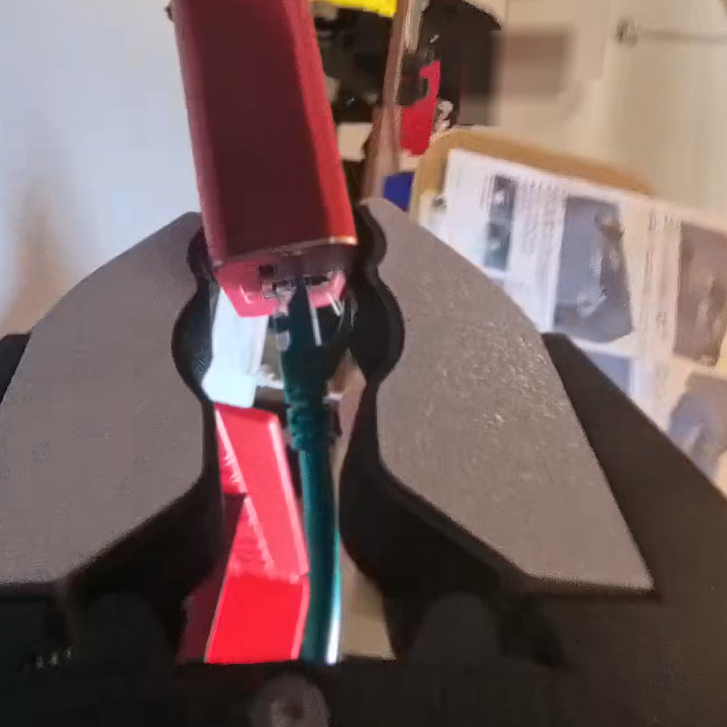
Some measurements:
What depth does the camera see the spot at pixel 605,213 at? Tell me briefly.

About 58.6 cm from the camera.

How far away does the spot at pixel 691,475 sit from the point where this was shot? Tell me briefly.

Maybe 8.1 cm.

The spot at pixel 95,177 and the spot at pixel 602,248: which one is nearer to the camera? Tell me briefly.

the spot at pixel 95,177

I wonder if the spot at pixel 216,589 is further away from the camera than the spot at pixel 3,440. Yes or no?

Yes.

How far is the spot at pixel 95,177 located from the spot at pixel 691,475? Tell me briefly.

28.6 cm

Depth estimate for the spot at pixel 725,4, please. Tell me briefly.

Roughly 461.2 cm.

